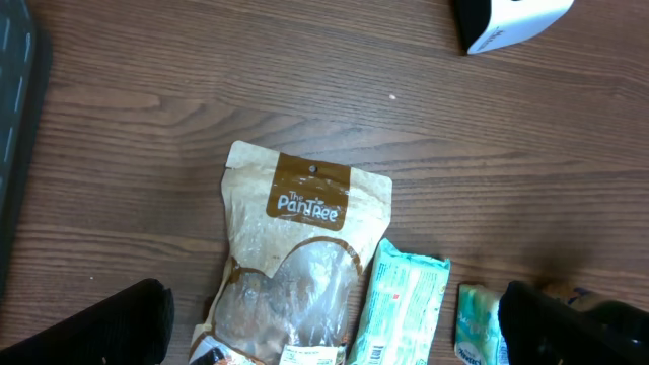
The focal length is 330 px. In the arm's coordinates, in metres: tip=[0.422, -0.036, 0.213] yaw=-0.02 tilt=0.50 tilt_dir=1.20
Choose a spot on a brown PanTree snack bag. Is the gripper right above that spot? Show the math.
Brown PanTree snack bag: pixel (309, 207)
Spot straight below the gripper: (283, 225)
Gap right in the picture: about 0.023 m
Gap up in the picture: about 0.014 m
Picture right, in the arm's axes = (cos(yaw), sin(yaw)) = (cos(-0.02), sin(-0.02)) = (1.000, -0.020)
Picture up, in the arm's axes = (-sin(yaw), cos(yaw)) = (0.020, 1.000)
Move = gap right * picture right + gap up * picture up = 0.023 * (1.000, -0.020) + 0.014 * (0.020, 1.000) = (0.023, 0.014) m
Goal = tip + move = (0.422, -0.036) + (0.023, 0.014) = (0.445, -0.022) m
Length of the move = sqrt(0.023^2 + 0.014^2) = 0.027 m
Lined up (within 0.02 m)? 0.027 >= 0.02, so no
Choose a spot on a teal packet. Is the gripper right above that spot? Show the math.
Teal packet: pixel (409, 280)
Spot straight below the gripper: (283, 225)
Gap right in the picture: about 0.116 m
Gap up in the picture: about -0.053 m
Picture right, in the arm's axes = (cos(yaw), sin(yaw)) = (cos(-0.02), sin(-0.02)) = (1.000, -0.020)
Picture up, in the arm's axes = (-sin(yaw), cos(yaw)) = (0.020, 1.000)
Move = gap right * picture right + gap up * picture up = 0.116 * (1.000, -0.020) + (-0.053) * (0.020, 1.000) = (0.115, -0.055) m
Goal = tip + move = (0.422, -0.036) + (0.115, -0.055) = (0.537, -0.091) m
Length of the move = sqrt(0.115^2 + (-0.055)^2) = 0.127 m
Lined up (within 0.02 m)? 0.127 >= 0.02, so no
